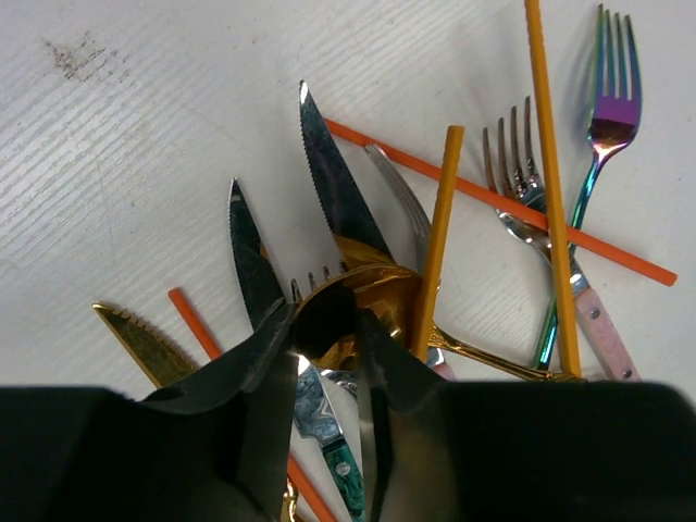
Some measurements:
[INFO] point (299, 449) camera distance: 19 cm
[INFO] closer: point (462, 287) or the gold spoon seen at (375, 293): the gold spoon seen at (375, 293)
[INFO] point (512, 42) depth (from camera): 17 cm
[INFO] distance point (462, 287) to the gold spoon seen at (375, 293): 6 cm
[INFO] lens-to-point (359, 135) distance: 16 cm
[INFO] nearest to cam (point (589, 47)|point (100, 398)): point (100, 398)
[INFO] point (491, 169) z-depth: 18 cm
